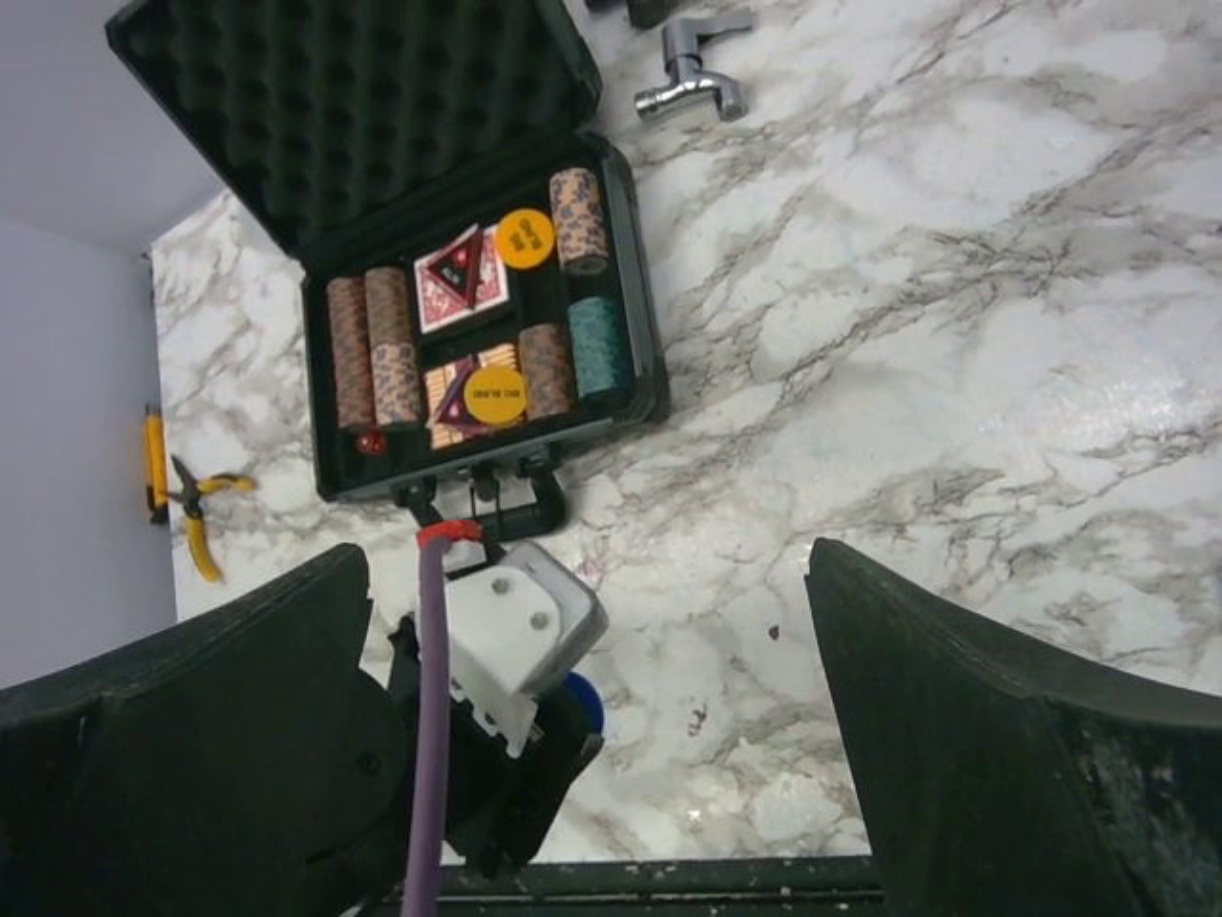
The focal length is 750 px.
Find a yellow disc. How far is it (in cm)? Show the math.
Location: (524, 234)
Endpoints: (525, 209), (525, 268)
Apparent size = 268 - 209 = 59 px
True size ≈ 4.8 cm
Depth = focal length · true size / apparent size = 750 · 4.8 / 59 = 61.0 cm
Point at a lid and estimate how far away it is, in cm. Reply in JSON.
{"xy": [329, 106], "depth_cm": 58.2}
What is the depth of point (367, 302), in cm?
64.6
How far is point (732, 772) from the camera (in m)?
0.498
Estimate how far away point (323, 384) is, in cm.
65.6
